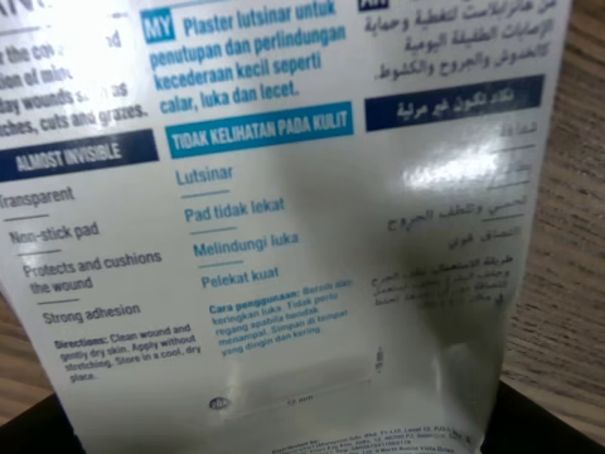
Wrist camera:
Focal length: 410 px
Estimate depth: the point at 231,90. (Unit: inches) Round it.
2
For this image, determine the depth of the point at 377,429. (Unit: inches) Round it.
3
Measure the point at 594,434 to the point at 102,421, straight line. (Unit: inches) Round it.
5
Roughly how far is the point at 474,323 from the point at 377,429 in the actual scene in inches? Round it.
1
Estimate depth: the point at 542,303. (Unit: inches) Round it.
3
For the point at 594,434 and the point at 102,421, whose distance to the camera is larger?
point at 594,434
